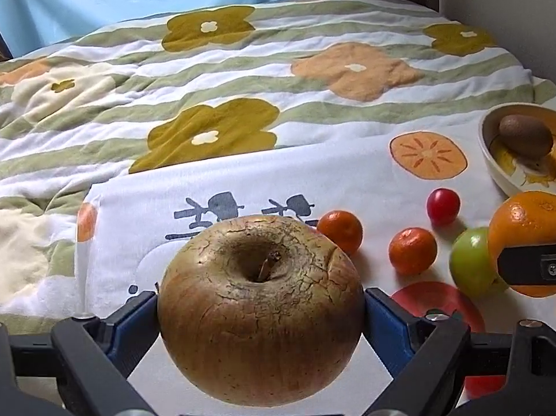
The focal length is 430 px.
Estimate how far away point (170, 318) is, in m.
0.126
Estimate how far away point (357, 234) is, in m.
0.324
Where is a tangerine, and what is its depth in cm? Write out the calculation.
Position in the image: (340, 226)
Opposite edges: (325, 214), (360, 243)
Size in pixels = sqrt((360 - 325)^2 + (243 - 214)^2) = 45 px
Physical size ≈ 3.6 cm
Distance = focal length * physical size / size in pixels = 430 * 3.6 / 45 = 34.4 cm
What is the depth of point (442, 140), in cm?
44.3
